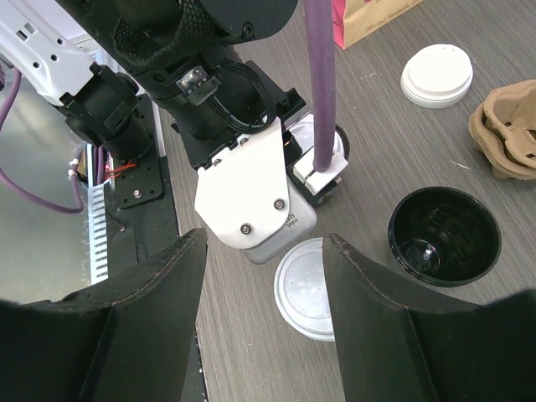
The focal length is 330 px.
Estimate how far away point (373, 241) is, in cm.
39.3
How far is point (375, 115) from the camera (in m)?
0.463
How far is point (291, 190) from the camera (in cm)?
15.9
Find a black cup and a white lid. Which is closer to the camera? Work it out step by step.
Black cup: pixel (444, 234), depth ≈ 33.8 cm
White lid: pixel (436, 79), depth ≈ 43.8 cm
Comparison: 33.8 < 43.8
Closer: black cup
